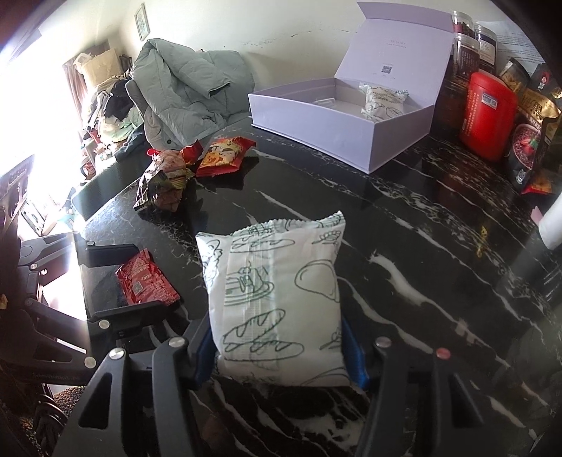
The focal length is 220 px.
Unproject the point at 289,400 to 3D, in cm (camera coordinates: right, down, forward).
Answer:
(0.6, 8.7, 9.7)

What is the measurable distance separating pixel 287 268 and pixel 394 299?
8.5 cm

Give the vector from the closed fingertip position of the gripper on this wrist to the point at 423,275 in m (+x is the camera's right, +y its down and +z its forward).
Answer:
(0.105, -0.013, 0.003)

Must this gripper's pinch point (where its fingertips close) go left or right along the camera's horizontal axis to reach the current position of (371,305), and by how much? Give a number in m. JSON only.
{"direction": "right", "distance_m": 0.059}

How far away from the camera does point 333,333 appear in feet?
0.26

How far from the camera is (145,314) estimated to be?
11.4 centimetres

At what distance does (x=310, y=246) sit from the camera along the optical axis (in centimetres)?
9.8

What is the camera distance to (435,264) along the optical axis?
13.6 centimetres

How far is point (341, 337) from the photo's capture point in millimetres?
86

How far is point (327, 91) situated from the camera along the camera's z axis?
0.37 meters

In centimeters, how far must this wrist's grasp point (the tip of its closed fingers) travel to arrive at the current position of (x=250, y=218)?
8.6

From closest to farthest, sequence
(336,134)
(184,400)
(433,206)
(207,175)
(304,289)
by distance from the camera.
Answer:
(184,400), (304,289), (433,206), (336,134), (207,175)

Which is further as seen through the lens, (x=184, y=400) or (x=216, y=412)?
(x=216, y=412)

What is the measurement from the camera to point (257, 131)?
0.31 m

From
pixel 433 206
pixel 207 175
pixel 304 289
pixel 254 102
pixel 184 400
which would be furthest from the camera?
pixel 254 102

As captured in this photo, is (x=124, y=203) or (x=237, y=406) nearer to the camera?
(x=237, y=406)

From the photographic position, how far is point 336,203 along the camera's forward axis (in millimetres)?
187

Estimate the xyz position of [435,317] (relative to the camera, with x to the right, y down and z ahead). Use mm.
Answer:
(106, 50, 112)

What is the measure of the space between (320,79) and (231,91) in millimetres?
541

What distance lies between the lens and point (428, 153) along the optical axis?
0.773ft

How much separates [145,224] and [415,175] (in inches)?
12.17

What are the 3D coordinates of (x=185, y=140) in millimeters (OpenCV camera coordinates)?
(-320, -354, 633)

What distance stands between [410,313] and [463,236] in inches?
4.13

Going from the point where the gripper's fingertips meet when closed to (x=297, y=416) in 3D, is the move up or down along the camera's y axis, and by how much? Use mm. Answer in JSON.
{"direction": "down", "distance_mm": 58}

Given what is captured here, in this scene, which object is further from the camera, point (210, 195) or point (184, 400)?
point (210, 195)

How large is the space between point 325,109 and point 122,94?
226.8cm

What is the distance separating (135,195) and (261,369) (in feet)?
0.94
